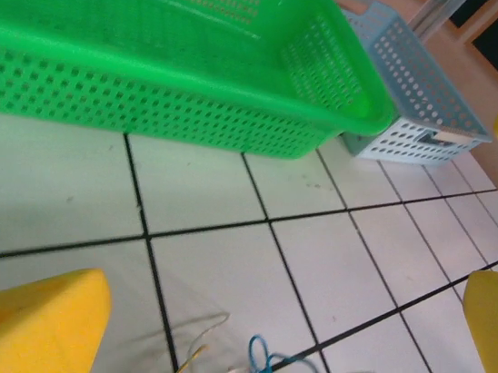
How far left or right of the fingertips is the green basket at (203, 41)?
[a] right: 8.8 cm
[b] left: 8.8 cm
[b] left: 8.8 cm
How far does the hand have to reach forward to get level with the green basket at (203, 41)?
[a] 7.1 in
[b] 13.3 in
[b] 13.3 in
